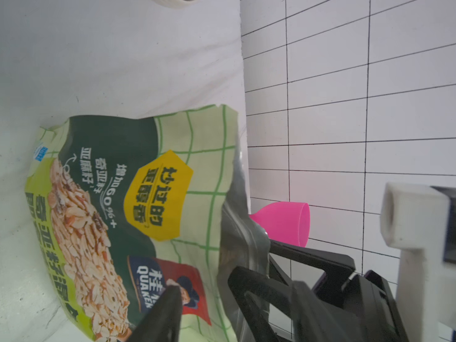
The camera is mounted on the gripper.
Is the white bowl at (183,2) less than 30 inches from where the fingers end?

yes

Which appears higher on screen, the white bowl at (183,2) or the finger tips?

the white bowl at (183,2)

